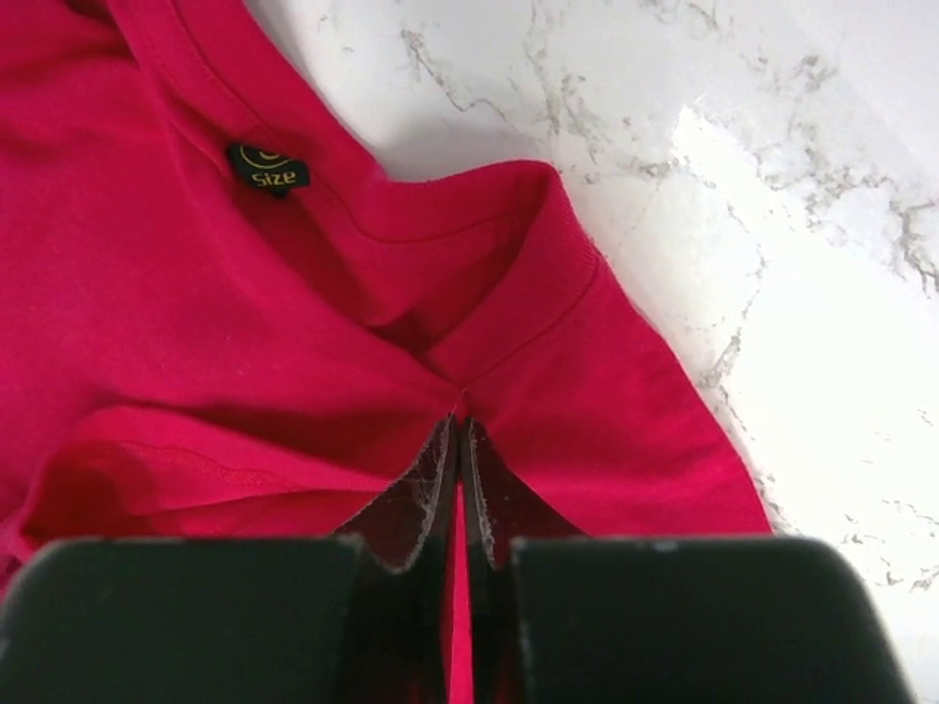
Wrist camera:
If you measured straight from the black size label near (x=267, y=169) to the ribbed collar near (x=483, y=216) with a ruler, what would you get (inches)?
About 2.0 inches
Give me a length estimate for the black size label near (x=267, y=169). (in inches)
About 0.7 inches
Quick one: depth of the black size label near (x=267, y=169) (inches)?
About 5.2 inches
